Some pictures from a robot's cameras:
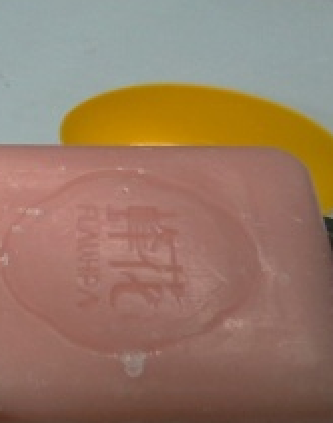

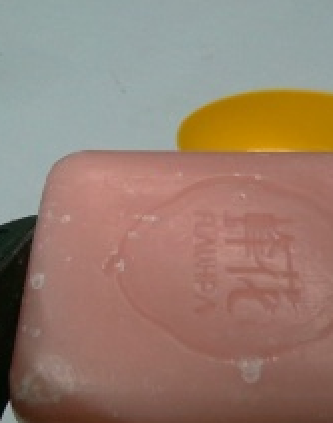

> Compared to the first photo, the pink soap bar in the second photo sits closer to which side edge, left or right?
right
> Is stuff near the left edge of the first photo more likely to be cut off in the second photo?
no
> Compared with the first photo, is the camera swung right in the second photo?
no
